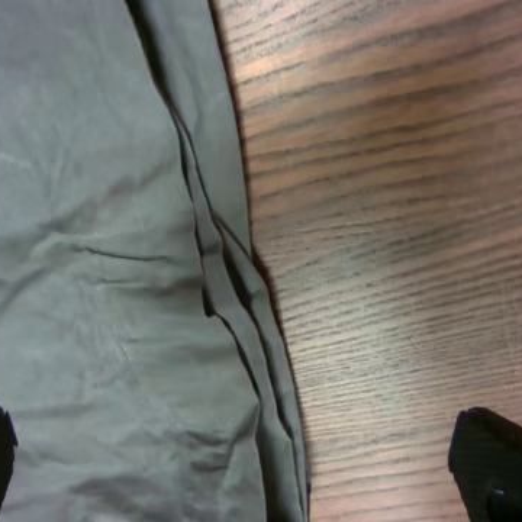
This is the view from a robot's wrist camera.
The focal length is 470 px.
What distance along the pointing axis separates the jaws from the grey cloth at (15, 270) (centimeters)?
Approx. 11.7 cm.
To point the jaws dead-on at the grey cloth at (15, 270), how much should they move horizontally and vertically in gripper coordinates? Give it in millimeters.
Go 98 mm to the left and 21 mm down.
